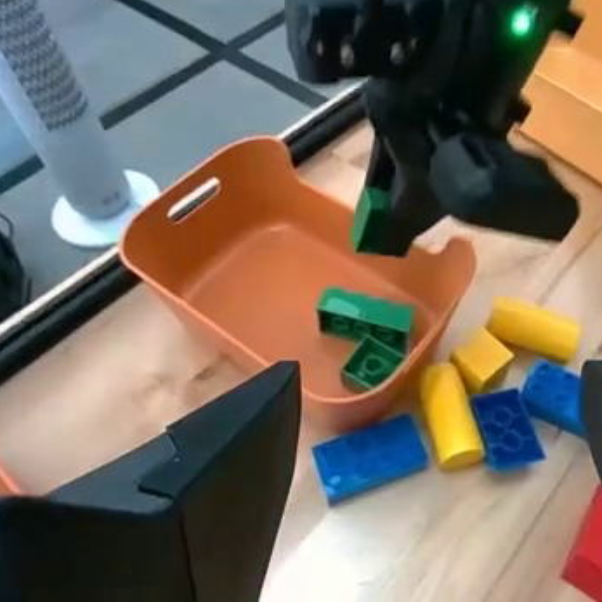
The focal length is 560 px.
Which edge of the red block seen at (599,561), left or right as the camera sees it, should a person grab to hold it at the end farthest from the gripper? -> Right
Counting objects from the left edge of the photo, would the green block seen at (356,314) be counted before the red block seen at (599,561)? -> Yes
